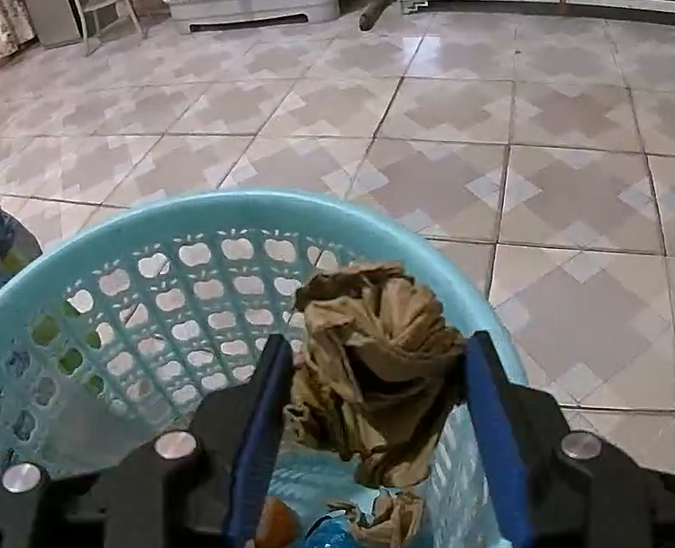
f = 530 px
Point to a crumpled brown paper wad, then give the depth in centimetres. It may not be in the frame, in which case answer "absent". (374, 374), 12.2 cm
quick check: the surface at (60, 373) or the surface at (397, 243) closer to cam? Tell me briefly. That's the surface at (397, 243).
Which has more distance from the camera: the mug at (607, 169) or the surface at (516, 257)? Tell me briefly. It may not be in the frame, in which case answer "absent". absent
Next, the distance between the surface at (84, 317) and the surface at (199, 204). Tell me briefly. 8.9 cm
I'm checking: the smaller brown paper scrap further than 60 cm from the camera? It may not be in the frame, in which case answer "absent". no
